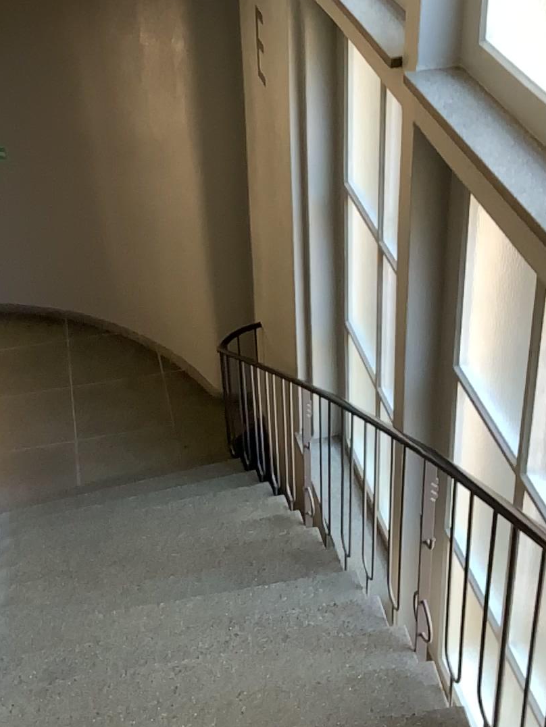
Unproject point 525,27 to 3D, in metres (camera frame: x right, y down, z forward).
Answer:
(0.75, -1.00, 3.20)

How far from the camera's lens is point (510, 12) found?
3348 mm

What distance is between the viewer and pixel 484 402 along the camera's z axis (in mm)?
3923

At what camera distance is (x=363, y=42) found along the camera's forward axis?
4113mm

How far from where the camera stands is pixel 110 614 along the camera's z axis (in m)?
4.56

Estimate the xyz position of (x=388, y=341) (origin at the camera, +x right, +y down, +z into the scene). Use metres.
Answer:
(0.46, -0.09, 4.31)

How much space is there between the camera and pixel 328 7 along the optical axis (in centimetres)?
446

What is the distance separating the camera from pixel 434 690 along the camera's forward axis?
3.58 m

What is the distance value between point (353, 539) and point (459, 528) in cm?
151

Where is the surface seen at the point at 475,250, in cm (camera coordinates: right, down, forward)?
(73, -41, 392)

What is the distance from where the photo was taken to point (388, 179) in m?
3.99

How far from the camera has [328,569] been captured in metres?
4.93

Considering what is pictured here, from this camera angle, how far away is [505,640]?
287cm
